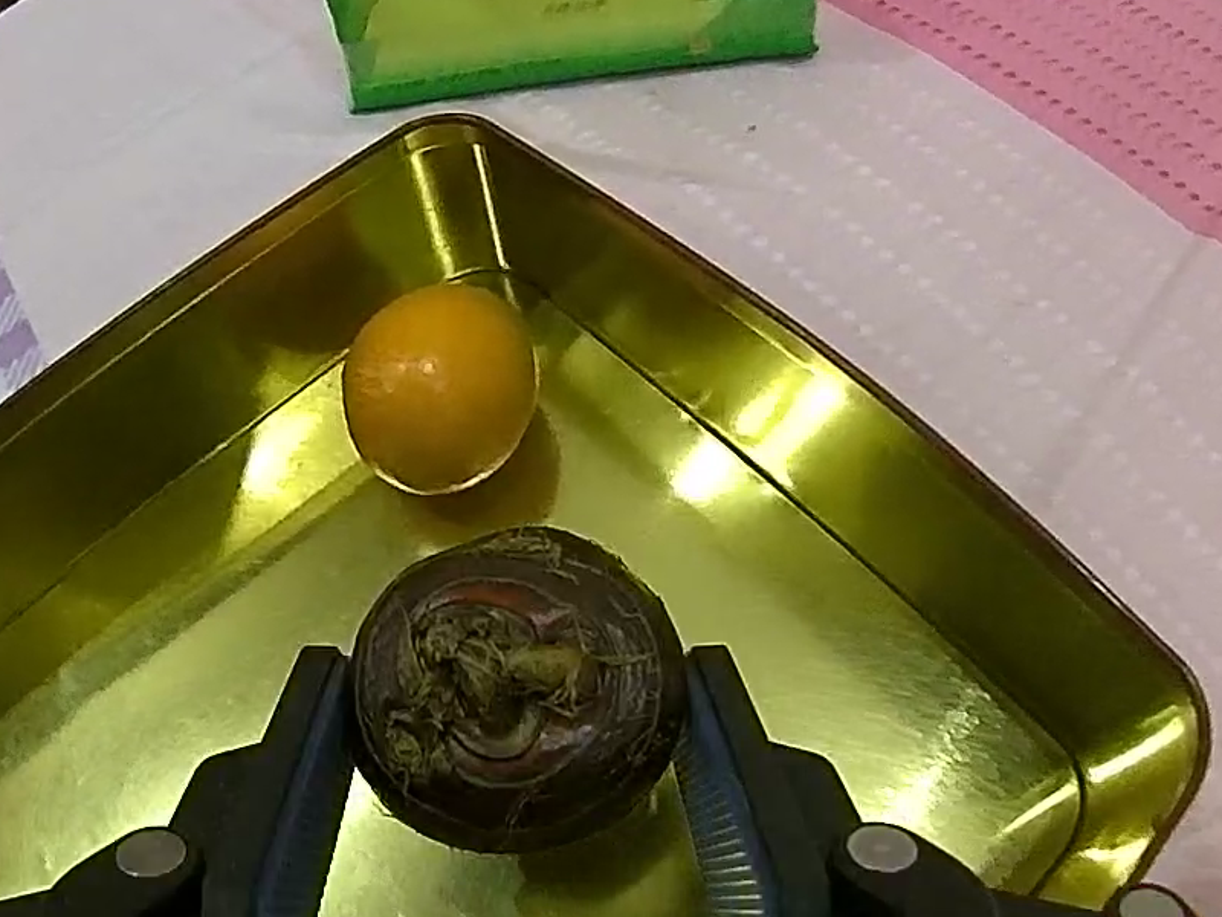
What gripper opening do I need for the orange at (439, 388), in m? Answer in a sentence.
The span of the orange at (439, 388) from edge to edge is 0.036 meters.

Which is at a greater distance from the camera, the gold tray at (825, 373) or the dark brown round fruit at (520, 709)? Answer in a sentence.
Between the gold tray at (825, 373) and the dark brown round fruit at (520, 709), the greater distance from the camera belongs to the gold tray.

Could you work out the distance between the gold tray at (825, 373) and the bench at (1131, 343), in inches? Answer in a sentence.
Taking depth into account, the gold tray at (825, 373) and the bench at (1131, 343) are 4.1 inches apart.

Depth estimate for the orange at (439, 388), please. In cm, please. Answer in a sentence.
Relative to the camera, the orange at (439, 388) sits at a depth of 16.3 centimeters.

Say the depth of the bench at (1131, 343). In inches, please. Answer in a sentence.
In camera coordinates, the bench at (1131, 343) has a depth of 7.1 inches.

